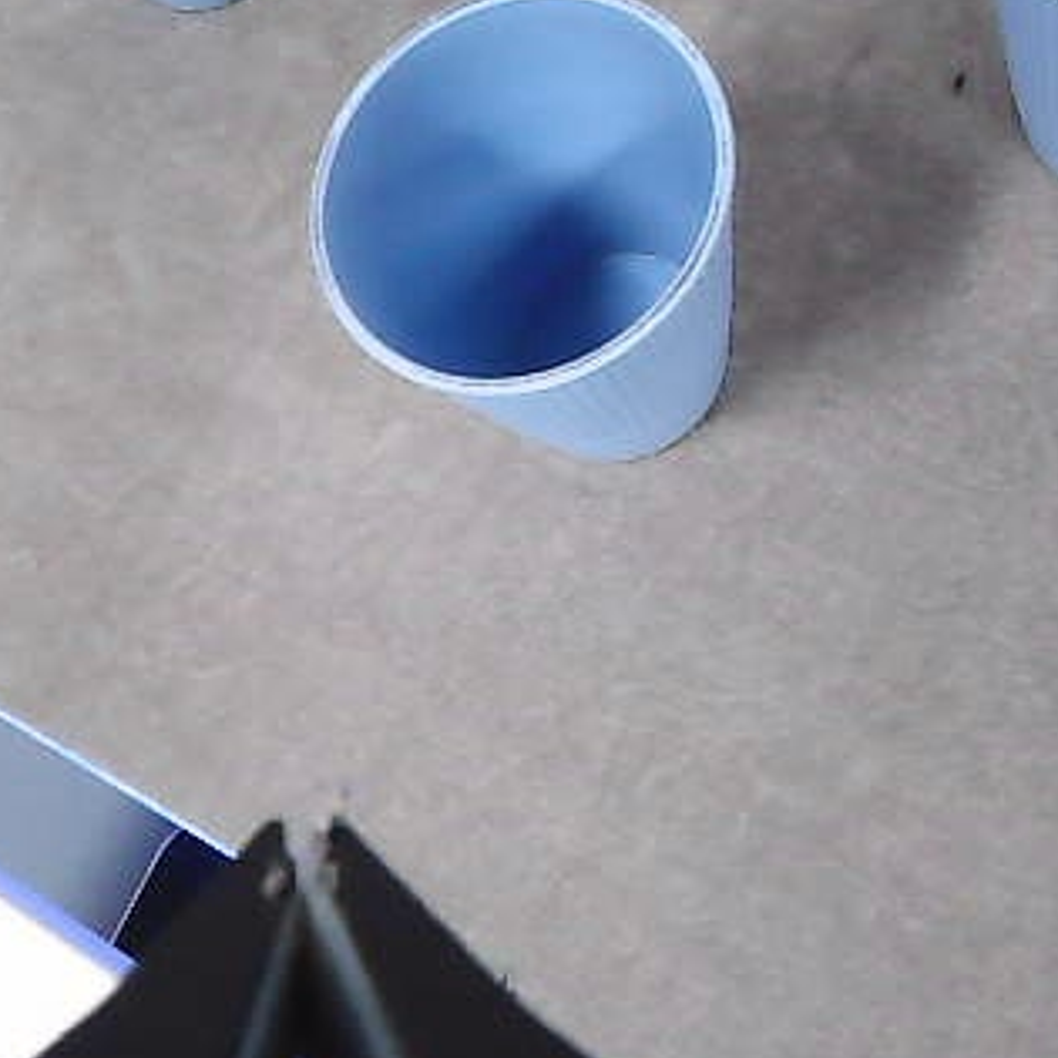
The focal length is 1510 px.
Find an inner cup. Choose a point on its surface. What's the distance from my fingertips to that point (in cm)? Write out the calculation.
Where the fingertips would meet: at (304, 858), depth ≈ 13.4 cm
Inner cup: at (522, 186), depth ≈ 34.2 cm
Ahead = object depth - fingertip depth = 34.2 - 13.4 = 20.8 cm
Right of the fingertips ≈ 4.9 cm
Down from the fingertips ≈ -11.2 cm
Total distance = √(ahead² + right² + down²) = √(20.8² + 4.9² + (-11.2)²) = 24.1 cm
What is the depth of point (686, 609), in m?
0.372
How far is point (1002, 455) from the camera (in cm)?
35.1
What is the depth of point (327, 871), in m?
0.118
